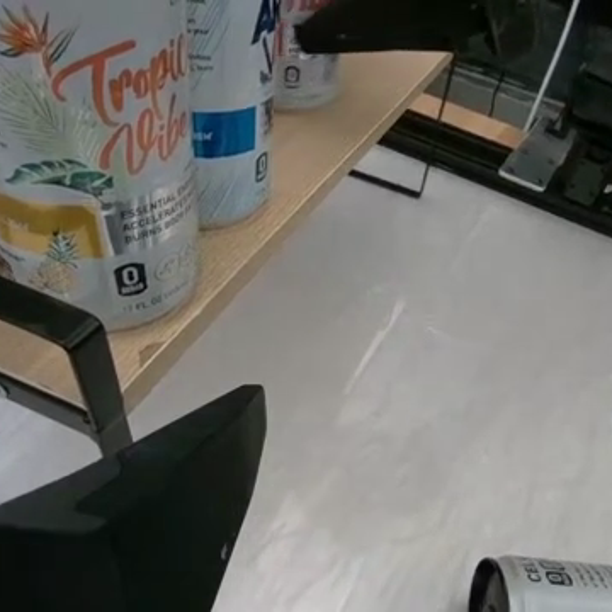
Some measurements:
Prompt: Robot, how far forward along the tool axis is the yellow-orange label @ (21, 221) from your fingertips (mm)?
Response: Around 41 mm

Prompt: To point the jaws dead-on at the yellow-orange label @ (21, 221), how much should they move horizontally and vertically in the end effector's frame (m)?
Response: Left by 0.104 m; up by 0.029 m

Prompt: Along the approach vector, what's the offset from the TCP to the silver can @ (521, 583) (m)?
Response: Around 0.088 m

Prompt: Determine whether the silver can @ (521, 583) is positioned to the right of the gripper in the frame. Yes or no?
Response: Yes

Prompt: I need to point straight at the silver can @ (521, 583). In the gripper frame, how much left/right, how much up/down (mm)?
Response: Right by 48 mm; down by 138 mm

